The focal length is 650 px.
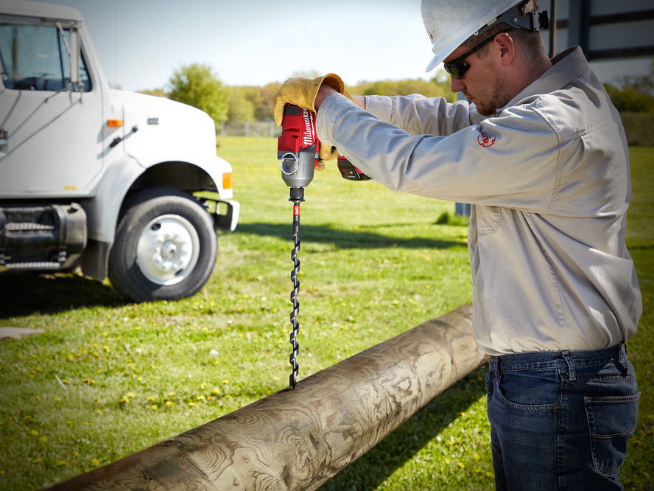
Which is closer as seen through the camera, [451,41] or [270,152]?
[451,41]

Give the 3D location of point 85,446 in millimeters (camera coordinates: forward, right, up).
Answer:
(3516, -1332, -1108)

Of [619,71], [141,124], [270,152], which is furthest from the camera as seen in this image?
[270,152]

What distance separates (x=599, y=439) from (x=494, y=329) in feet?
1.18

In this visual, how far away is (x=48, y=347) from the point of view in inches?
197

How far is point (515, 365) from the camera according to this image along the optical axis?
166 centimetres

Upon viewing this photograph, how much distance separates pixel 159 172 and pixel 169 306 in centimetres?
156

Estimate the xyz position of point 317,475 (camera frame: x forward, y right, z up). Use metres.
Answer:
(1.99, -0.03, -0.71)

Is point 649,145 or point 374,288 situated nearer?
point 374,288

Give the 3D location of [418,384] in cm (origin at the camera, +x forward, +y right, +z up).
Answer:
(270, 38, -58)

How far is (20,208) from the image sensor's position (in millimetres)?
5598

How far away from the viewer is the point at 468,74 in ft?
5.67

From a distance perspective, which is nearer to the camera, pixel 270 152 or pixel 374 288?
pixel 374 288

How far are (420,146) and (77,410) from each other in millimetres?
3228

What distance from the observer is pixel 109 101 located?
6.04 m

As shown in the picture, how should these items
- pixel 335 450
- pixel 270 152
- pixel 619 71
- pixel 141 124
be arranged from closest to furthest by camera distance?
1. pixel 335 450
2. pixel 141 124
3. pixel 619 71
4. pixel 270 152

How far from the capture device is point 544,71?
1711 millimetres

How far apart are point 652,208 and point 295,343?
45.5 feet

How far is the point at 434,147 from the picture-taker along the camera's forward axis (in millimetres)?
1536

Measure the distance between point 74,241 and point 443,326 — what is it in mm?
3850

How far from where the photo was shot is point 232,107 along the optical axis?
37546 mm

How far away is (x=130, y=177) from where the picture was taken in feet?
19.7

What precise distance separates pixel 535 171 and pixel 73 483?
4.26ft
